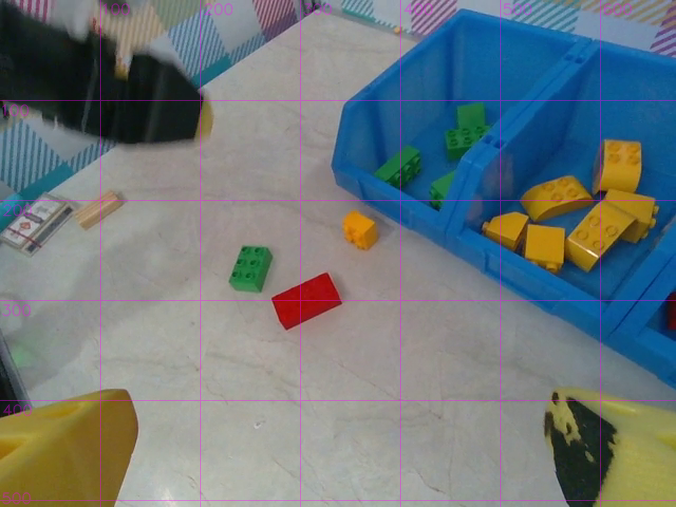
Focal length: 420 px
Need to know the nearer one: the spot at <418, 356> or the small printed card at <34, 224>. The spot at <418, 356>
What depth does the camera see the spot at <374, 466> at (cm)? Approx. 33.6 cm
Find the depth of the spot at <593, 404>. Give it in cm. Approx. 8.0 cm
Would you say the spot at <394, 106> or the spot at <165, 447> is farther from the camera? The spot at <394, 106>
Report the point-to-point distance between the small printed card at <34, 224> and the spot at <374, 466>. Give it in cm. Approx. 54.3 cm
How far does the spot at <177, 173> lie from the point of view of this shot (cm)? Approx. 59.1 cm
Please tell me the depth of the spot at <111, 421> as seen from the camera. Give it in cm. Approx. 8.4 cm
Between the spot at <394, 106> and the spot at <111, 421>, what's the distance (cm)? Approx. 44.6 cm
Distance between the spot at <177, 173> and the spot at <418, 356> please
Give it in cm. Approx. 42.3 cm
